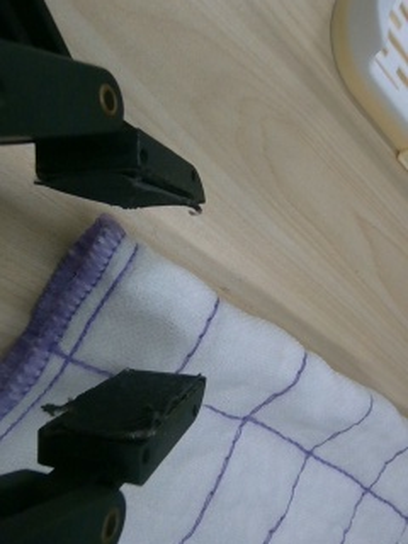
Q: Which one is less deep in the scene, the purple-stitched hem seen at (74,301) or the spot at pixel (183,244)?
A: The purple-stitched hem seen at (74,301)
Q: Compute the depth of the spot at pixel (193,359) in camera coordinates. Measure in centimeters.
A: 12.9 centimetres
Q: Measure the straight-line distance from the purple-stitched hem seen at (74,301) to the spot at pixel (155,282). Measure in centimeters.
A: 2.6 centimetres
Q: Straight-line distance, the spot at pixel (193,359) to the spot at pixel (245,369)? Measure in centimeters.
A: 2.2 centimetres
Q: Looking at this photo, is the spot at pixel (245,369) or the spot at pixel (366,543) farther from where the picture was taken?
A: The spot at pixel (366,543)
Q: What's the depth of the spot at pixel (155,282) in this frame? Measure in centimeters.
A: 11.9 centimetres
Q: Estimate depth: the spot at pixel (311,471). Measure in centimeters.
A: 17.9 centimetres
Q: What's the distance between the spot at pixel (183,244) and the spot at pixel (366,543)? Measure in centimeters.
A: 19.3 centimetres
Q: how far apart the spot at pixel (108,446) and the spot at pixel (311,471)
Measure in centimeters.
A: 14.6 centimetres
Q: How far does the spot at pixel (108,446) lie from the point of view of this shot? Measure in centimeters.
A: 6.9 centimetres
